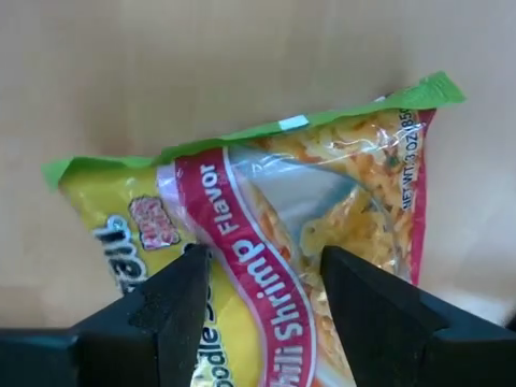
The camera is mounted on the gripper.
> Could you work out how far sideways the hand has to go to line up with the green-edged yellow noodle packet at column 304, row 215? Roughly is fine.
right: 0.01 meters
> In the hand cam, gripper up or down to aim squarely at the green-edged yellow noodle packet at column 304, row 215?
[A] down [B] up
B
